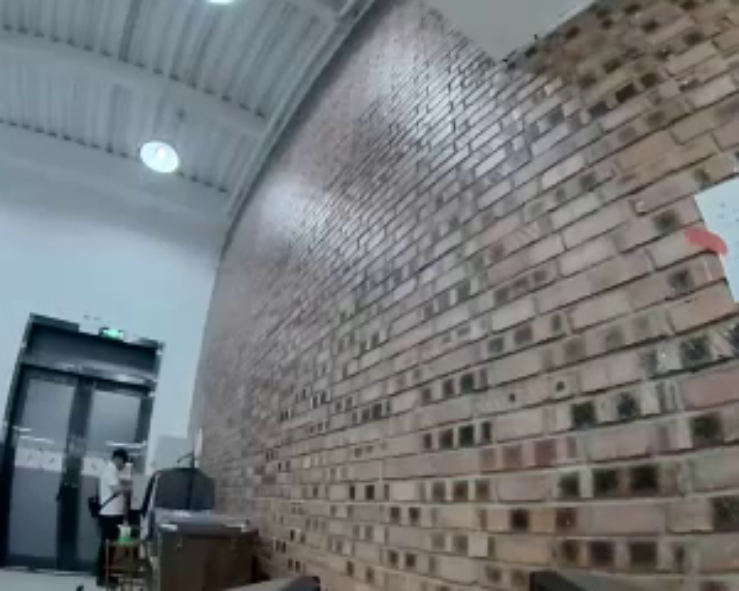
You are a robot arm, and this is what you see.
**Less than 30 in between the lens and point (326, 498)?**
no

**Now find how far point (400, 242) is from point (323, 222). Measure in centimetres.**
84.7 cm

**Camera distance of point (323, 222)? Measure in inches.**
78.3 in

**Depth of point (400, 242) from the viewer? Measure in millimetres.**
1240 mm

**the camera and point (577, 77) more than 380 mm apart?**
yes

